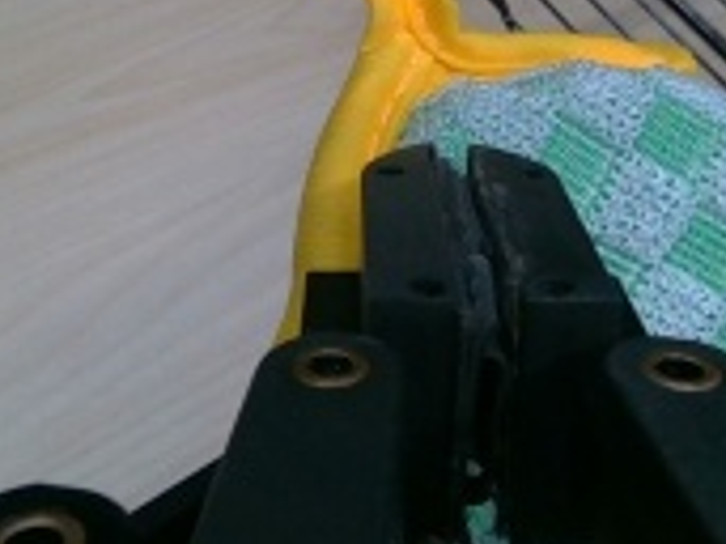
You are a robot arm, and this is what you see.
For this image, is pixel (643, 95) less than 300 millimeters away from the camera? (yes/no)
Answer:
yes
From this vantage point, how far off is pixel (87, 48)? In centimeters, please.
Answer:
about 31.9 centimeters
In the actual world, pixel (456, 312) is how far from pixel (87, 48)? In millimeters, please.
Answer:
about 273 millimeters
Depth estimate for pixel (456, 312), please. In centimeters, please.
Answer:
about 8.1 centimeters
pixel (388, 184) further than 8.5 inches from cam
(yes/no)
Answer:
no
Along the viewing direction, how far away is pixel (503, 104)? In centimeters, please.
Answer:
about 13.6 centimeters
